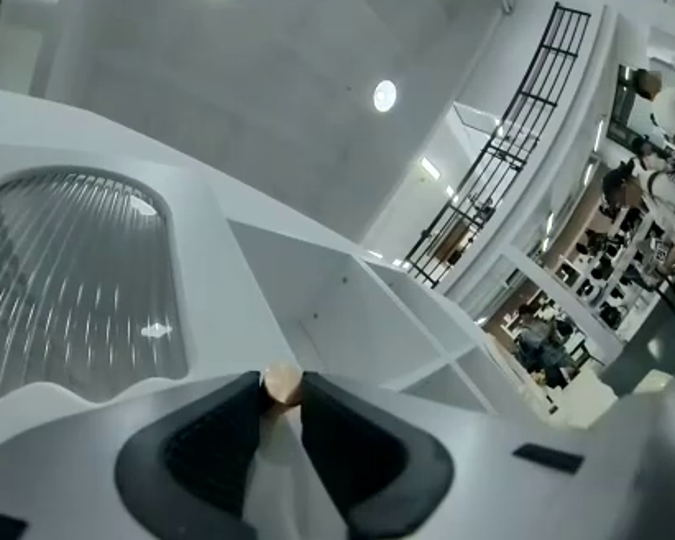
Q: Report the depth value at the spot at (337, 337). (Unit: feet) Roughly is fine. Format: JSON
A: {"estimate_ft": 2}
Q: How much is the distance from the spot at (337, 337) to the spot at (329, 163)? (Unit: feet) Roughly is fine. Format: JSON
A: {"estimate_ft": 17}
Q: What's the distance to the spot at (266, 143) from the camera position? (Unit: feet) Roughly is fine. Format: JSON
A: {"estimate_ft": 14}
